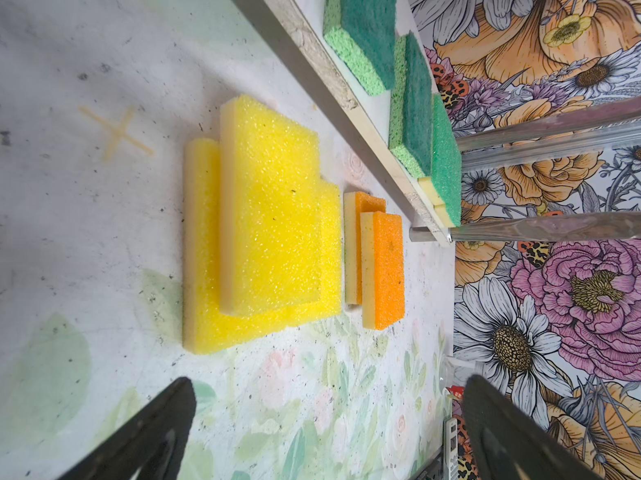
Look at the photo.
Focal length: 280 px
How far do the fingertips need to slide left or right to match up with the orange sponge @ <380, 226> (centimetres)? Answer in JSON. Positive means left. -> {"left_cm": -5.5}
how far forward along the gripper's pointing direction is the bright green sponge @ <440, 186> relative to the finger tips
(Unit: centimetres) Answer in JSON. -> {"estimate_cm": 26.3}
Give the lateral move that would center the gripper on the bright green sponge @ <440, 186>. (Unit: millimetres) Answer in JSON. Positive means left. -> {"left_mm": -138}
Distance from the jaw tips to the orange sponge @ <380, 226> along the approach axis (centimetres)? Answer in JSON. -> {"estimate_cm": 20.3}
